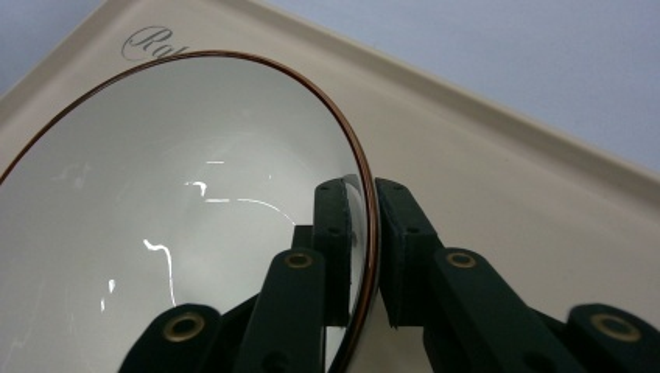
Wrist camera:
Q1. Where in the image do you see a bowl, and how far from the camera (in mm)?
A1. [195, 193], 141 millimetres

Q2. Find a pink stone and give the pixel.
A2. I can't answer that: there isn't a pink stone in the photo.

